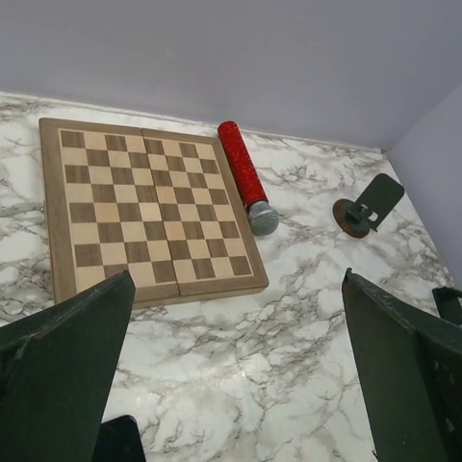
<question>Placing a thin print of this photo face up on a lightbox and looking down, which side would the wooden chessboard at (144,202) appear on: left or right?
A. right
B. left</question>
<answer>B. left</answer>
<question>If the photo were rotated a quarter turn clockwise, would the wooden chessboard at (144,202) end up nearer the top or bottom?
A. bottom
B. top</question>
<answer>B. top</answer>
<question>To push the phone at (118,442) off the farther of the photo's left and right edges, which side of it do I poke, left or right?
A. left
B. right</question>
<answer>A. left</answer>
